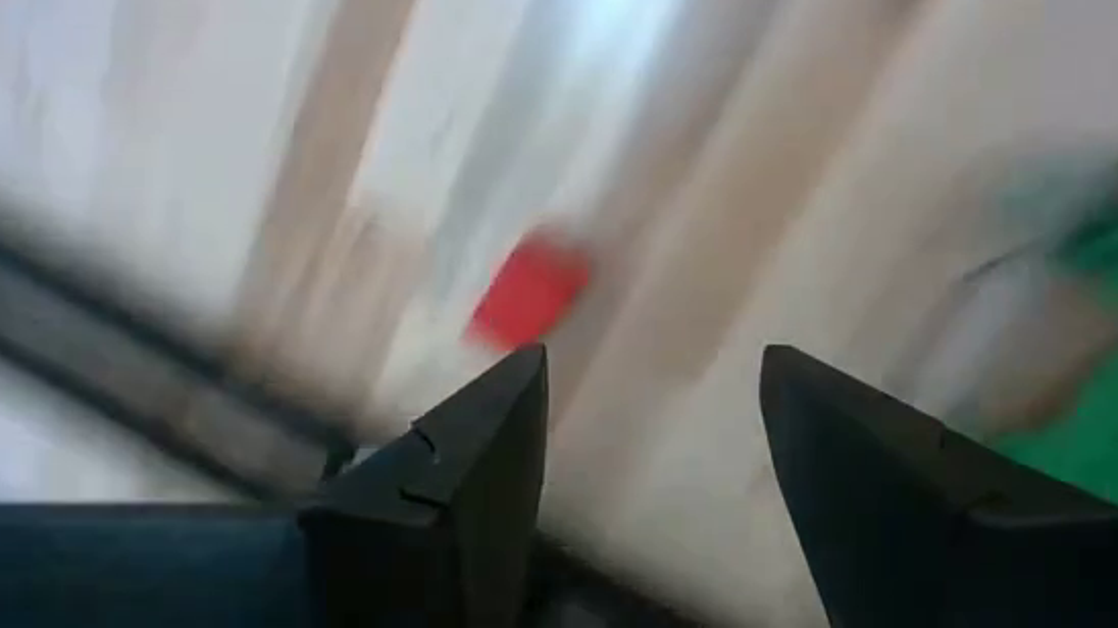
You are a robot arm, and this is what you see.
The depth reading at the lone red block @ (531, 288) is 11 in.
